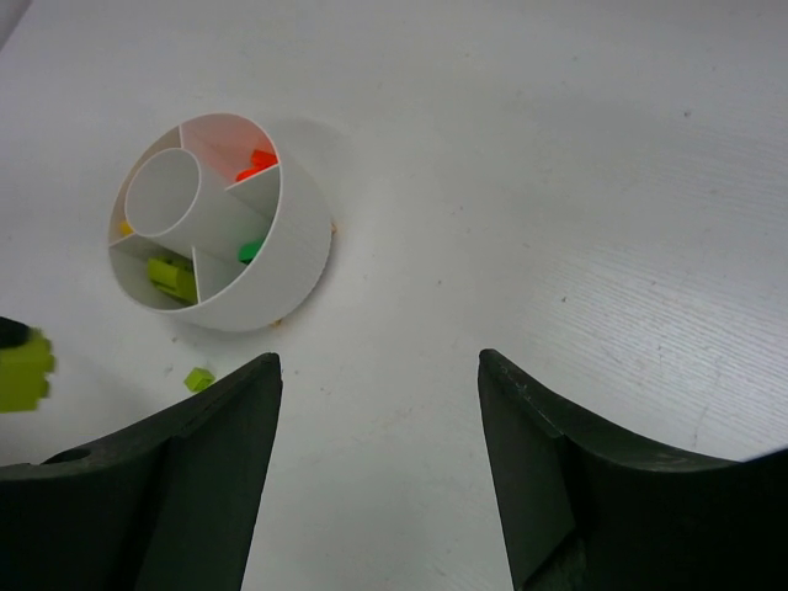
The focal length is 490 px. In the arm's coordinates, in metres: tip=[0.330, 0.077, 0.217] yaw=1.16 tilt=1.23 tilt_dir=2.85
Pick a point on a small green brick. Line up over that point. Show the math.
Small green brick: at (198, 378)
Spot straight below the gripper: (482, 418)
Offset right in the picture ≈ -0.223 m
Offset up in the picture ≈ 0.039 m
Picture right, in the arm's axes = (cos(yaw), sin(yaw)) = (cos(1.16), sin(1.16)) = (0.399, 0.917)
Picture up, in the arm's axes = (-sin(yaw), cos(yaw)) = (-0.917, 0.399)
Move = offset right × picture right + offset up × picture up = -0.223 × (0.399, 0.917) + 0.039 × (-0.917, 0.399) = (-0.125, -0.189) m
New position = tip + move = (0.330, 0.077) + (-0.125, -0.189) = (0.205, -0.112) m
Distance to move = √((-0.125)² + (-0.189)²) = 0.227 m
Lined up to begin with (within 0.02 m)? 0.227 ≥ 0.02, so no
